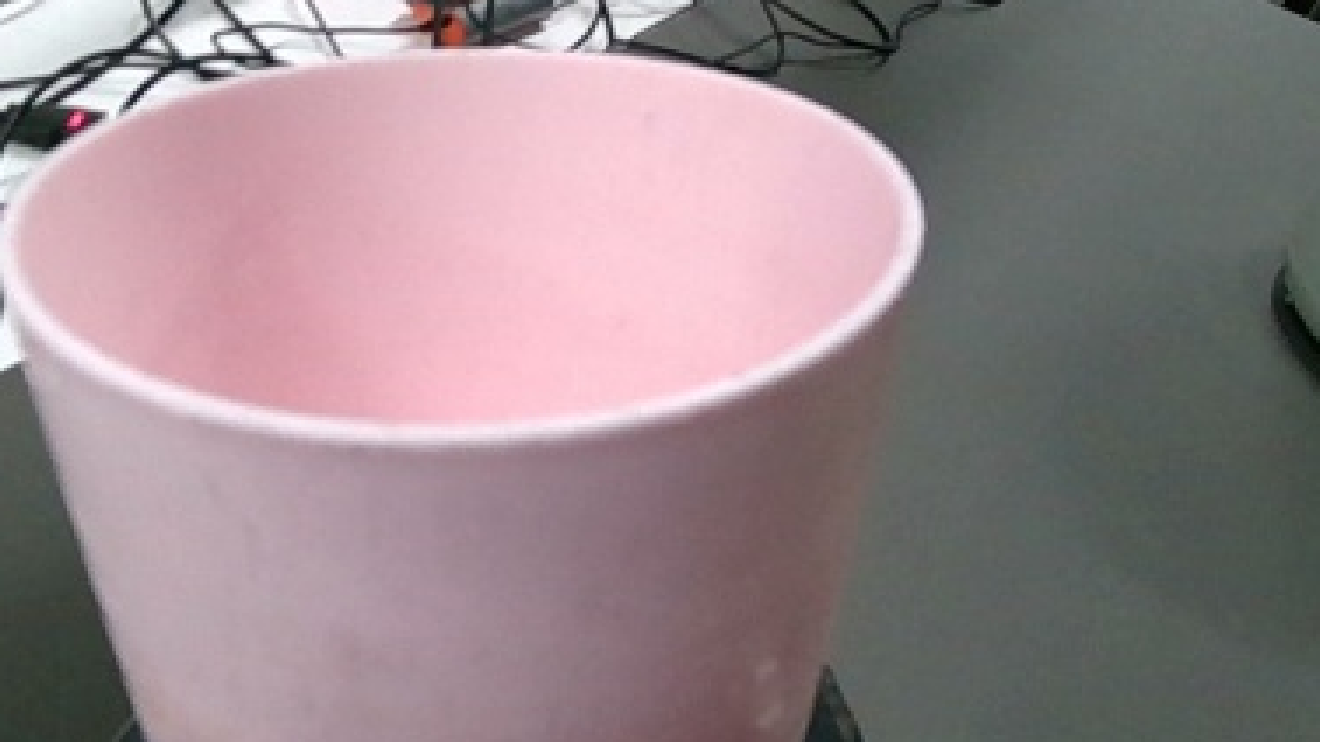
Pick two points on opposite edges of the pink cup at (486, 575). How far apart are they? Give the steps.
True size: about 5.5 cm
Edges: (92, 575), (842, 575)
Apparent size = 842 - 92 = 750 px
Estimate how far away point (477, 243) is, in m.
0.144
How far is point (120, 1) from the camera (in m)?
0.894
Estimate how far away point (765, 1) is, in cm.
103.6
